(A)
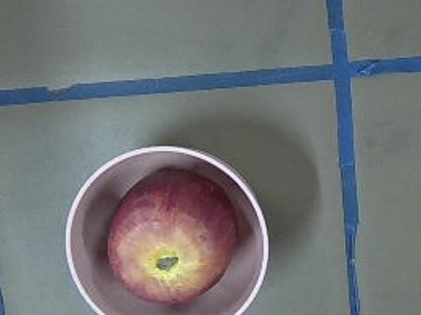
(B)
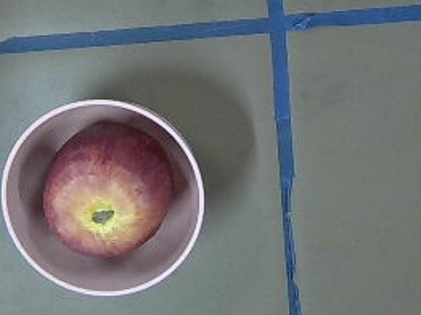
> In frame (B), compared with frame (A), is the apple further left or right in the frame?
left
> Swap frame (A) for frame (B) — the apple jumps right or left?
left
